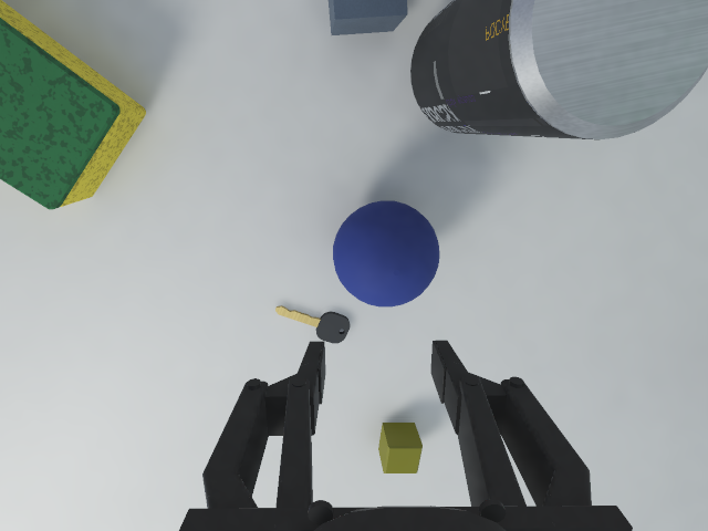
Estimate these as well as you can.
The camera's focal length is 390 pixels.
[request] Compare the depth of the can near (559, 65) and the sponge near (56, 116). Which is farther?
[1] the sponge
[2] the can
[reply] [1]
[request] In three-dimensional space, how far apart are the sponge near (56, 116) and the spot at pixel (21, 209)?
[1] 1.5 inches
[2] 3.1 inches
[3] 14.5 inches
[4] 6.8 inches
[reply] [2]
[request] How far away does the spot at pixel (21, 209) sit from the point where this was shot?
[1] 8.6 inches
[2] 13.9 inches
[reply] [1]
[request] Let me know the depth of the cube near (399, 448).
[1] 4.9 inches
[2] 2.3 inches
[3] 23.5 inches
[4] 10.8 inches
[reply] [4]
[request] How far from the can near (559, 65) is the spot at pixel (700, 87)?
[1] 8.2 inches
[2] 14.0 inches
[reply] [1]
[request] Estimate depth: the ball near (386, 253).
[1] 16.0 inches
[2] 3.5 inches
[3] 7.5 inches
[4] 34.2 inches
[reply] [3]
[request] I want to know how far the key near (322, 324) is from the spot at pixel (35, 408).
[1] 16.7 inches
[2] 7.9 inches
[reply] [2]
[request] Quick one: depth of the key near (322, 324)?
[1] 10.2 inches
[2] 21.3 inches
[reply] [1]
